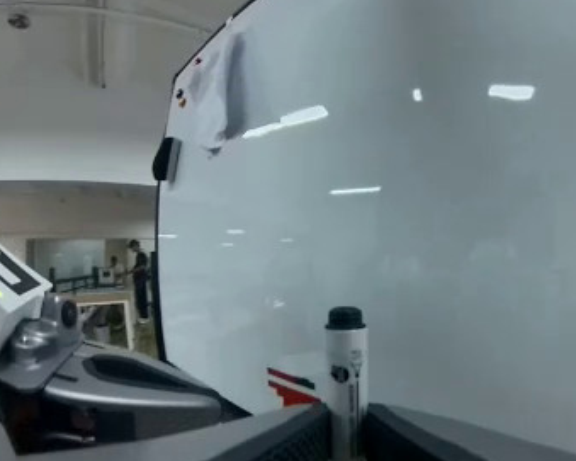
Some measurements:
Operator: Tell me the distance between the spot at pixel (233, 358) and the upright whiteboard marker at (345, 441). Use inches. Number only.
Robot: 15.4
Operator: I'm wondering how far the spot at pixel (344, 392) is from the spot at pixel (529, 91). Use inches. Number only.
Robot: 11.3
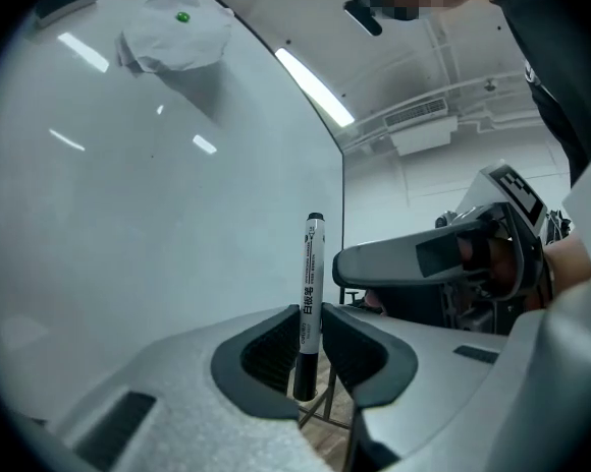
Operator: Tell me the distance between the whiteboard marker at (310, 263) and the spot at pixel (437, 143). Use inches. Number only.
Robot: 119.6
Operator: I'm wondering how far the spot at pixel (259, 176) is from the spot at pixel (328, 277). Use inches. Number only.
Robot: 18.6
